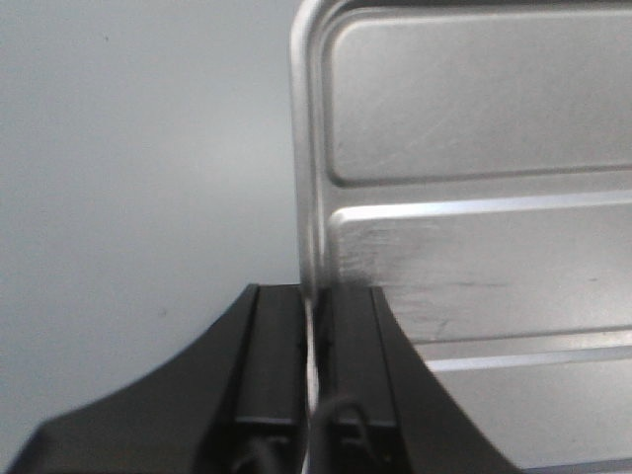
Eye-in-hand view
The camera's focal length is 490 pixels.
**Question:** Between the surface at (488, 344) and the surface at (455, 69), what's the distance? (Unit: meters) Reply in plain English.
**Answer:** About 0.075m, straight-line.

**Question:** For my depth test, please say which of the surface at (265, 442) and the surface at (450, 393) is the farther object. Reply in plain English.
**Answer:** The surface at (450, 393) is the farther one.

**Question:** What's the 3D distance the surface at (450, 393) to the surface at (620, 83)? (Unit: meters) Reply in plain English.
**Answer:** That's roughly 0.092m.

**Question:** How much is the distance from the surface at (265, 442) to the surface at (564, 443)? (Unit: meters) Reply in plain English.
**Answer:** Best guess: 0.114m.

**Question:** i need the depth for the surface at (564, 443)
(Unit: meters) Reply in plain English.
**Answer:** The camera is 0.147m from the surface at (564, 443).

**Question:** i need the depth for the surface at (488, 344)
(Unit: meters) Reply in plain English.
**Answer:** 0.137m or so.

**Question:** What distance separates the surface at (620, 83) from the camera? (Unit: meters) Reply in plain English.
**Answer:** 0.119m or so.

